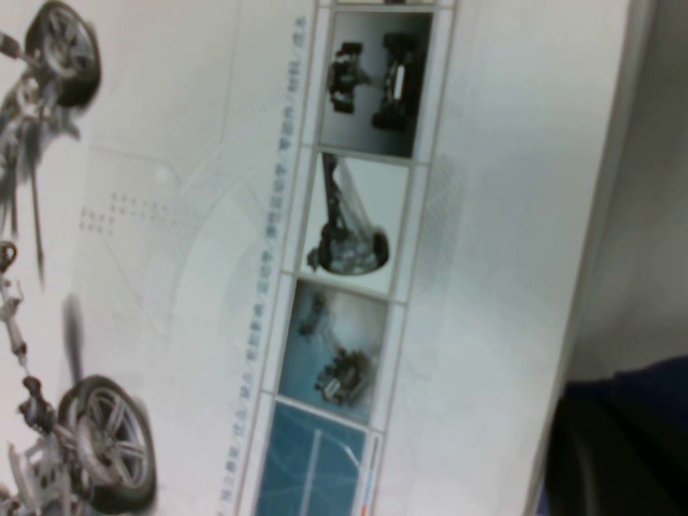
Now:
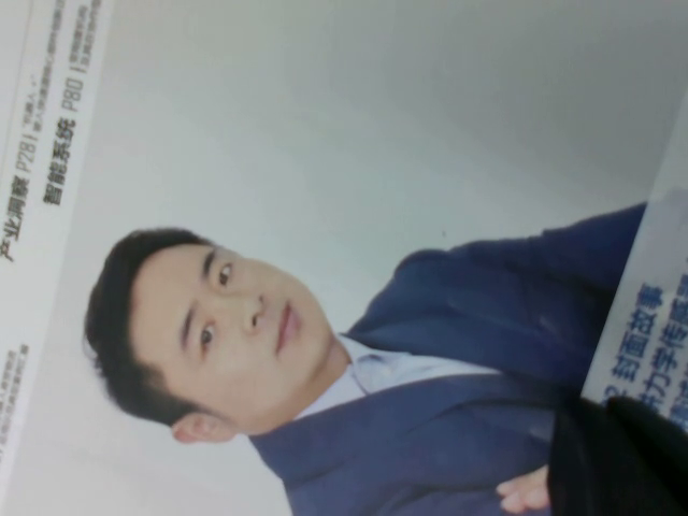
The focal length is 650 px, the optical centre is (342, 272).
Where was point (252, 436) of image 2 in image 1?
out of view
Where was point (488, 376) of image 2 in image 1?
out of view
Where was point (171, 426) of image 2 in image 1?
out of view
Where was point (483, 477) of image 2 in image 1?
out of view
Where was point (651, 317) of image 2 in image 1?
out of view
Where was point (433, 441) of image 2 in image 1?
out of view
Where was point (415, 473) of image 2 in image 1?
out of view
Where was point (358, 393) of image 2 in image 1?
out of view
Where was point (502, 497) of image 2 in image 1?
out of view
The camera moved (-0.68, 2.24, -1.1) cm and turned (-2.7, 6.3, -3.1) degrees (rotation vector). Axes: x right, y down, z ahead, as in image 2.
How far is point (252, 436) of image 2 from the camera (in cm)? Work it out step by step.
Match in image 1: out of view, so can't triangulate
Depth ≈ 15.5 cm
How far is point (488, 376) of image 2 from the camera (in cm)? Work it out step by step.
Match in image 1: out of view, so can't triangulate
Depth ≈ 13.8 cm
